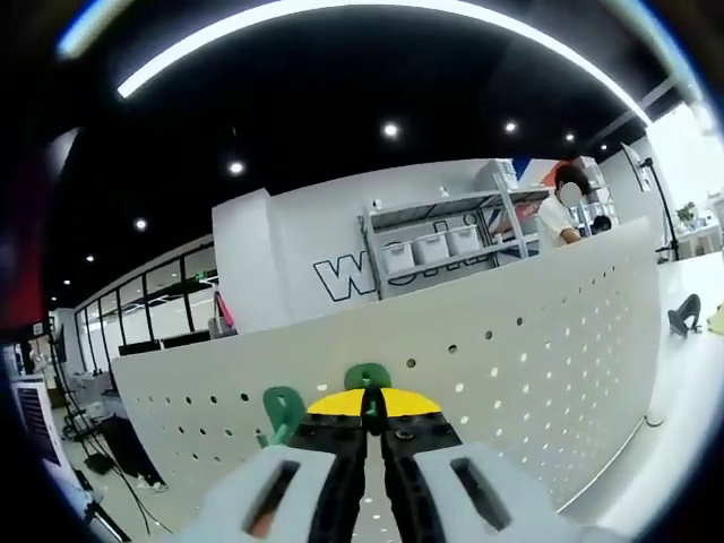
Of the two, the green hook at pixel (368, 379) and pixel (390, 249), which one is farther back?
pixel (390, 249)
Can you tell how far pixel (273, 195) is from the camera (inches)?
105.4 in
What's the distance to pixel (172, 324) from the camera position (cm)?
278.9 cm
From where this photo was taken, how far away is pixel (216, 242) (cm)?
225.7 cm
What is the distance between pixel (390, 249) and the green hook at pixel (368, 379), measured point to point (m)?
1.962 m
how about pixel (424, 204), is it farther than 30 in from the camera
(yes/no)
yes
